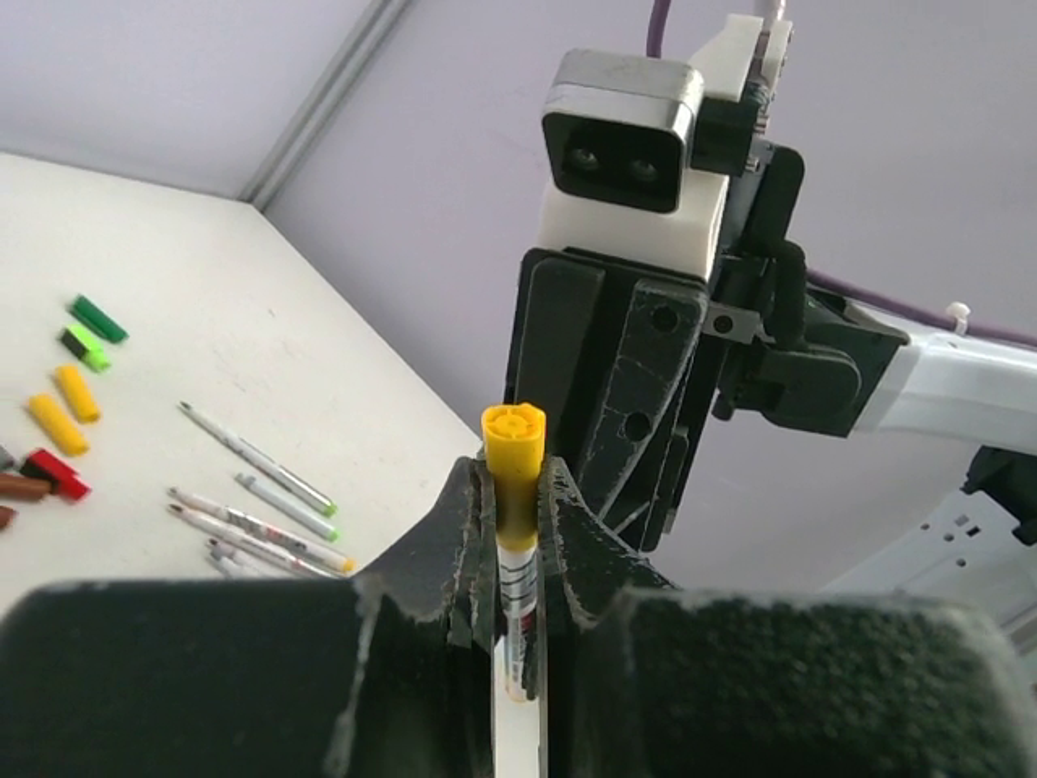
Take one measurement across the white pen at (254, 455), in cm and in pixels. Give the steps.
Actual size ≈ 13.6 cm
Endpoints: (180, 402), (334, 512)
Apparent size = √((334 − 180)² + (512 − 402)²) = 189 px
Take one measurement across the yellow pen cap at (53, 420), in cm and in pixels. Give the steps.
Actual size ≈ 4.4 cm
Endpoints: (34, 397), (81, 453)
Apparent size = √((81 − 34)² + (453 − 397)²) = 73 px
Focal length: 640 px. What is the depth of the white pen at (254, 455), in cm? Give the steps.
Depth = focal length × actual size ÷ apparent size = 640 × 13.6 ÷ 189 = 46.1 cm
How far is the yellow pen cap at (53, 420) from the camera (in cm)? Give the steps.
Depth = focal length × actual size ÷ apparent size = 640 × 4.4 ÷ 73 = 38.6 cm
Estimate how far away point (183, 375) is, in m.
0.486
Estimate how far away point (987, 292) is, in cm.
63.6
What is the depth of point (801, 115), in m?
0.661
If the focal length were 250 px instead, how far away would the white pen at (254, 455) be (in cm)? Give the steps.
Depth = focal length × actual size ÷ apparent size = 250 × 13.6 ÷ 189 = 18.0 cm
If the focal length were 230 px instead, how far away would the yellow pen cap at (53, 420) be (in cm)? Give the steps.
Depth = focal length × actual size ÷ apparent size = 230 × 4.4 ÷ 73 = 13.9 cm
